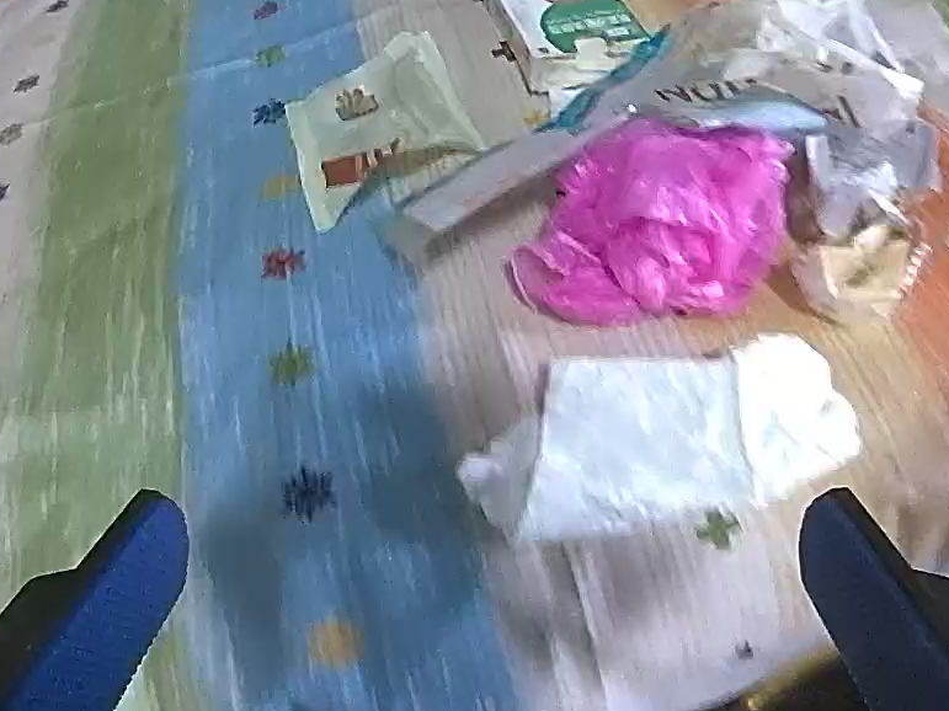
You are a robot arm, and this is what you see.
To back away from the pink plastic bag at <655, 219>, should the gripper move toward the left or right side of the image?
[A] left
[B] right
[A] left
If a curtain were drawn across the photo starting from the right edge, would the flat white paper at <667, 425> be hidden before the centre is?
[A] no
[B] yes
[B] yes
